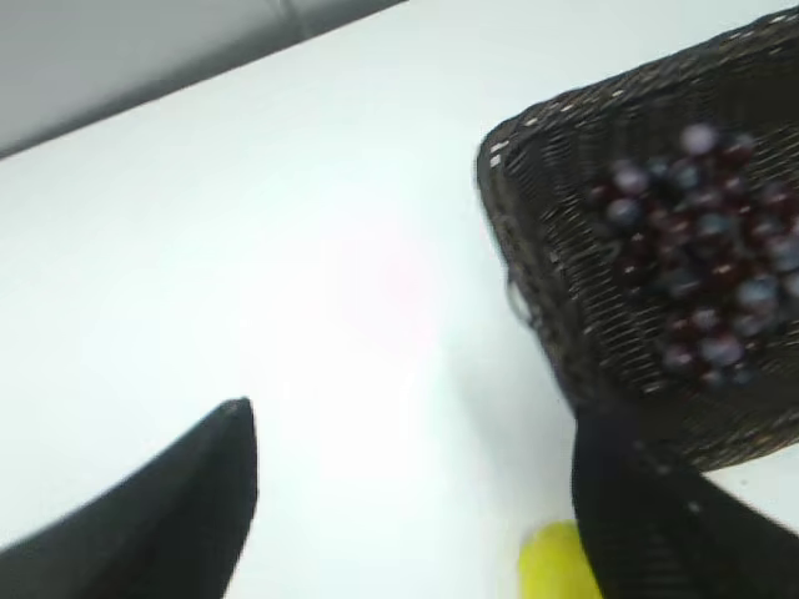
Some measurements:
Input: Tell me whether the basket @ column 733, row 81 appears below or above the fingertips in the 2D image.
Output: above
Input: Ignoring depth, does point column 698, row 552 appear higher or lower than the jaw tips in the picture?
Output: lower
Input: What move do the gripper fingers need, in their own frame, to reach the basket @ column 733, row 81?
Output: right: 19.5 cm; up: 5.5 cm; forward: 29.2 cm
